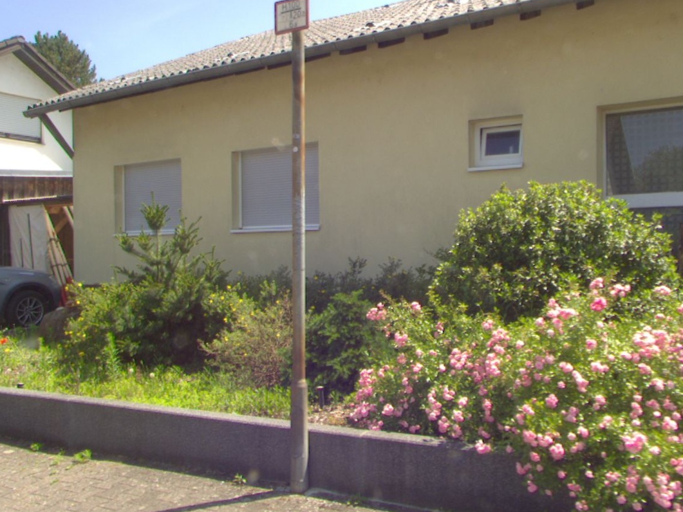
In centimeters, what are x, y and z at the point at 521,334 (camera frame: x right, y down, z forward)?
(112, 47, 393)

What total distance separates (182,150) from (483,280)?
23.3 ft

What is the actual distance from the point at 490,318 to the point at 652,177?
3766mm

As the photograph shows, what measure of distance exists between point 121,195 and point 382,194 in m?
5.43

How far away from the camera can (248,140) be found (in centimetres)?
976

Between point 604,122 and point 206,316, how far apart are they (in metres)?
5.09

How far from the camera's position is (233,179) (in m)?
9.95

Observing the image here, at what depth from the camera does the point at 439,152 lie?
8.06m

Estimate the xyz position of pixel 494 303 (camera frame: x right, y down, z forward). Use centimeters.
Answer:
(110, 33, 455)

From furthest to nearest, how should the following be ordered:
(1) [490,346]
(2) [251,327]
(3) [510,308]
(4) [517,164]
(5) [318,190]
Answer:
1. (5) [318,190]
2. (4) [517,164]
3. (2) [251,327]
4. (3) [510,308]
5. (1) [490,346]

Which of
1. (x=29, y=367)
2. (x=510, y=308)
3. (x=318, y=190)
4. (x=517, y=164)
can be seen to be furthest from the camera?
(x=318, y=190)

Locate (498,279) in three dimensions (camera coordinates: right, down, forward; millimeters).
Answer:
(1145, 166, 4588)

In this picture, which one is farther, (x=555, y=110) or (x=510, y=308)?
(x=555, y=110)

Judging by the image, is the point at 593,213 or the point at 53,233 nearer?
the point at 593,213

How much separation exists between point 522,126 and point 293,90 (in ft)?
15.6

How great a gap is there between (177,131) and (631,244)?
7951 millimetres

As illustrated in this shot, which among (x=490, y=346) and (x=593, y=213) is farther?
(x=593, y=213)

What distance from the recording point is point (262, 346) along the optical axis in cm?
596

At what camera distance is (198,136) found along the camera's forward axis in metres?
10.3

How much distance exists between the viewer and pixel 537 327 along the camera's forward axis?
422 cm

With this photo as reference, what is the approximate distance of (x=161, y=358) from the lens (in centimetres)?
712

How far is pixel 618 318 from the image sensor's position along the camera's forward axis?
366 centimetres

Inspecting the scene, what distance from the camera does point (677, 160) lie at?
7010mm
